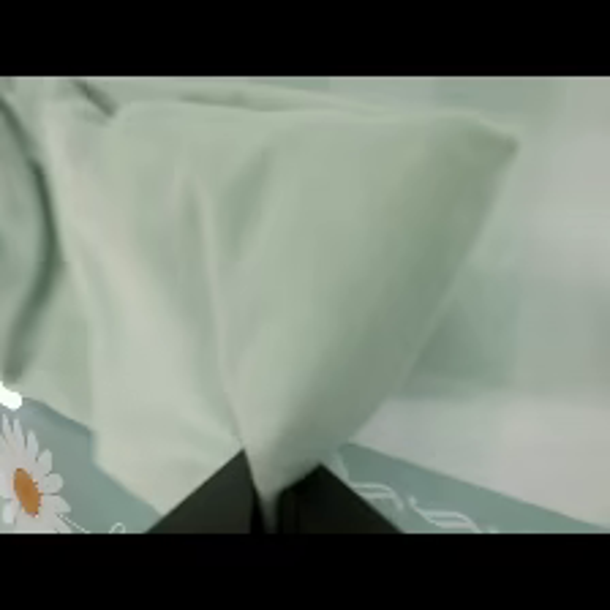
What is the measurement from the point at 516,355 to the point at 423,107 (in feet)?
0.302

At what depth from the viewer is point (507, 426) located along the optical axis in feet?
0.739

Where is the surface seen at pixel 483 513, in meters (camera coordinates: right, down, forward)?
(0.084, 0.067, 0.240)

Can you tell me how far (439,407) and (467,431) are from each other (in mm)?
13

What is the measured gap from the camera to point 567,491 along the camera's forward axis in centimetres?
21.6

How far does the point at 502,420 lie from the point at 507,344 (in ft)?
0.094

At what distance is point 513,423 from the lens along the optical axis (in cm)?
22.4

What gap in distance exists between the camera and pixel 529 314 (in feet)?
0.692

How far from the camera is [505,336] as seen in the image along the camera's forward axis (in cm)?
21.8

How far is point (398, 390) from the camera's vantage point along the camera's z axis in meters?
0.251

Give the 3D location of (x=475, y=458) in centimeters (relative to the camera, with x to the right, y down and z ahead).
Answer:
(8.0, 4.6, 23.7)

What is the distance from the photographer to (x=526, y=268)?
208 millimetres

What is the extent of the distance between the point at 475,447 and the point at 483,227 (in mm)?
83

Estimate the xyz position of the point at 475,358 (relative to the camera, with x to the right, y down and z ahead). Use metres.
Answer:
(0.077, 0.007, 0.228)

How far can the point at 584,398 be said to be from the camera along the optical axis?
0.205 metres

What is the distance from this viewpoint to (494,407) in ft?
0.745

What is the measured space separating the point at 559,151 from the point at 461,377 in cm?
8.4

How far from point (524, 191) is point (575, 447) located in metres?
0.087
